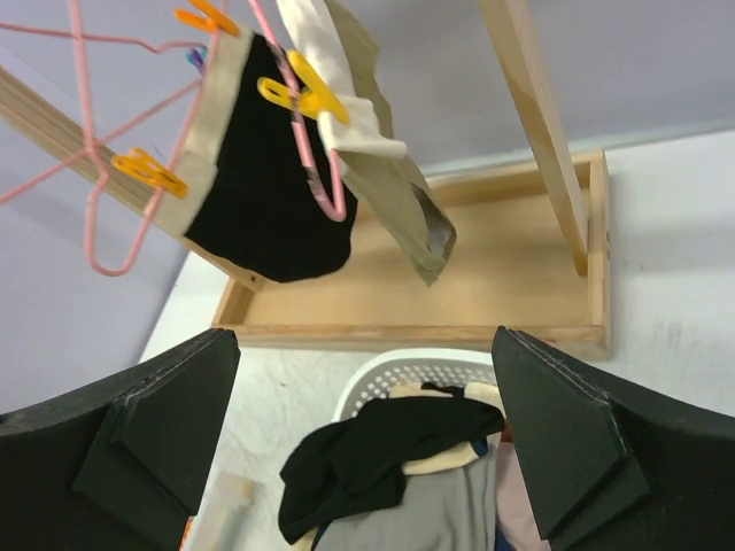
Input: Scanning the image from right to left, would you reach the orange clip located at (215, 20) before or after the gripper?
Output: after
Input: If the gripper sweeps from the far left of the camera view to the far right, does it pass the orange clip located at (215, 20) before or after passing its current position?
Output: before
Input: If the gripper's shell got scuffed by the yellow clip located at (139, 165), which side, left or right in the camera's view, would the scuff least likely be on?
Output: right
